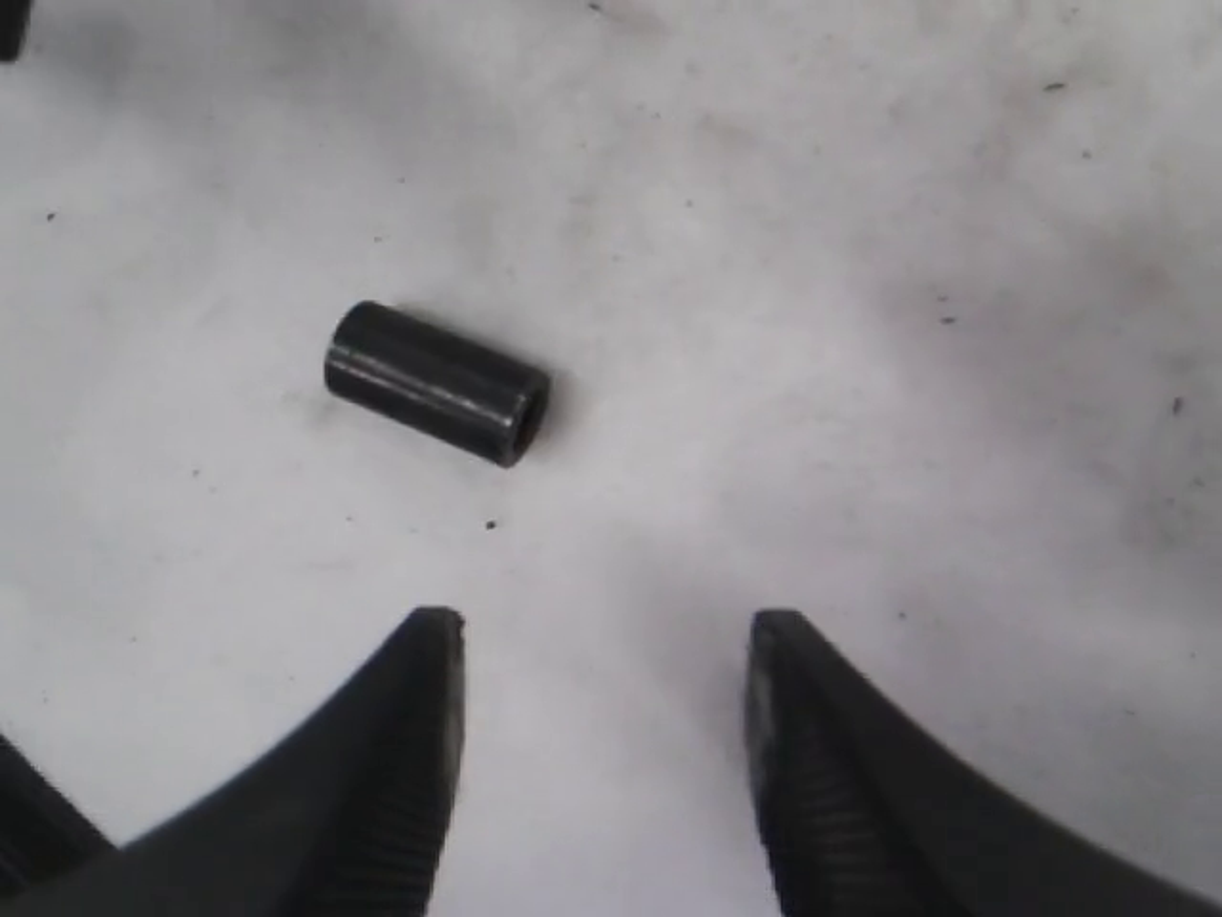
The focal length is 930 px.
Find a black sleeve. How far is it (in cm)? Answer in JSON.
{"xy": [436, 383], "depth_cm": 15.0}
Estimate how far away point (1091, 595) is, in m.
0.15
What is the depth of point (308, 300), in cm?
17.0
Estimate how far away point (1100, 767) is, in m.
0.15
